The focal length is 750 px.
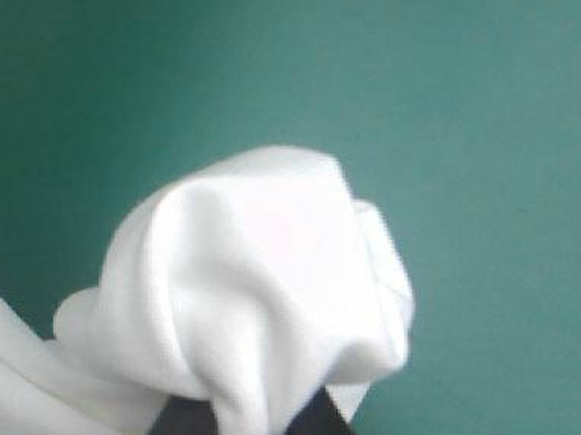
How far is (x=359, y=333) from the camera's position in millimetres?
102

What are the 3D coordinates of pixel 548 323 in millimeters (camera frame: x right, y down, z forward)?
(94, 39, 284)

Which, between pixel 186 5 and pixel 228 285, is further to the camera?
pixel 186 5

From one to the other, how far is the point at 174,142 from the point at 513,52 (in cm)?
14.0

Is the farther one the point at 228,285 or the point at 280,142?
the point at 280,142

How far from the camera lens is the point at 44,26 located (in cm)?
30.7

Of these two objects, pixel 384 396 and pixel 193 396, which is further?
pixel 384 396

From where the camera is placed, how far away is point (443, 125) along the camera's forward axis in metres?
0.301

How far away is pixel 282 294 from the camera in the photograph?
9.9 centimetres

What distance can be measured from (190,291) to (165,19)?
0.752ft

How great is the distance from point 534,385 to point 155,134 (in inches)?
6.73

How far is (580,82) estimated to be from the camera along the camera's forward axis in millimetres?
306

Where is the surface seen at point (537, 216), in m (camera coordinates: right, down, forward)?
(0.093, 0.000, 0.293)

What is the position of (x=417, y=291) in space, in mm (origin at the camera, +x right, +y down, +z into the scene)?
(48, 28, 286)

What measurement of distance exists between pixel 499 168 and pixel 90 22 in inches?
6.88

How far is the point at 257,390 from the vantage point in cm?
10.0

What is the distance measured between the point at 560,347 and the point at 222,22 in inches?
7.14

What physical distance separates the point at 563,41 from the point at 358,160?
95 millimetres

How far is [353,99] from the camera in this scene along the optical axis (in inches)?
11.93

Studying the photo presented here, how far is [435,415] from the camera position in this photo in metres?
0.276

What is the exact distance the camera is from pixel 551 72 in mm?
307
